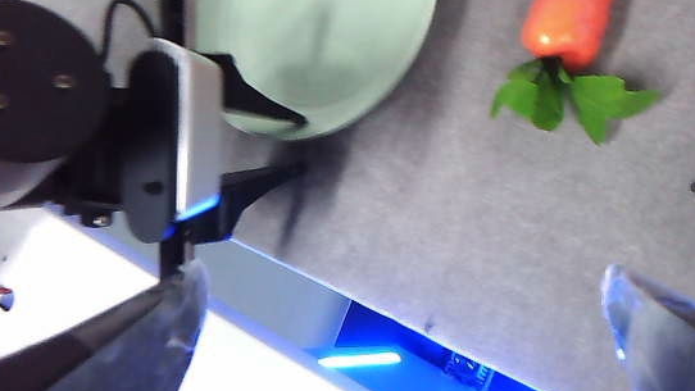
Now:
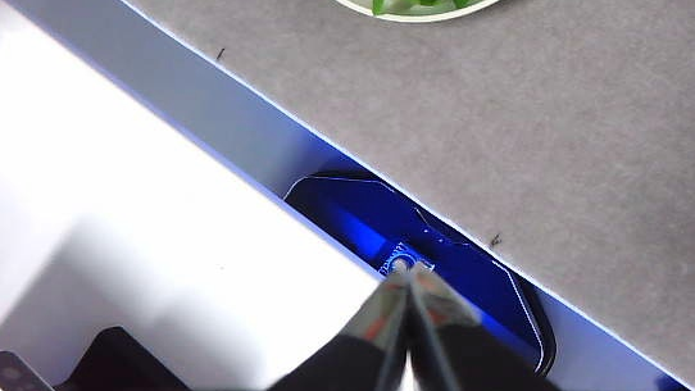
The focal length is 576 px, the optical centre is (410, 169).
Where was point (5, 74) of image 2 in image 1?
[27, 261]
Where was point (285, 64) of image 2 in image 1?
hidden
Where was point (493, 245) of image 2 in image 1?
[428, 329]
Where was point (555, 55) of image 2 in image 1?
[447, 135]
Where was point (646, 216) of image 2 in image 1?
[562, 269]
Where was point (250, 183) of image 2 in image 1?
[216, 315]
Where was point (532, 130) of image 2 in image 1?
[441, 208]
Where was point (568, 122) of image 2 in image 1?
[471, 194]
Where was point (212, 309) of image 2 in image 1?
out of view
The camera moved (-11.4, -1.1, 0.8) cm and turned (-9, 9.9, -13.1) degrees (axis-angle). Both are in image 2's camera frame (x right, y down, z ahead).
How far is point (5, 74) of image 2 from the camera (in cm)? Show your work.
Same point in image 1: (27, 261)
Lens distortion: small
Without the rotation = (27, 261) rotated by (9, -9.9, 13.1) degrees = (-138, 63)
Shift in x = -138 - 5 = -143 px
Pixels from centre = -138 - 410 = -548 px
Depth = (focal length × move right - pixels from centre × move ahead) / shift = (576 × (-11.4) - (-548) × 0.8) / (-143) = (-6566.4 - (-438.4)) / (-143) = -6128 / (-143) = 42.9 cm
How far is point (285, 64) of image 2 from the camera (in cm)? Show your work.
Same point in image 1: hidden, so can't triangulate
Depth by eye ≈ 38.4 cm
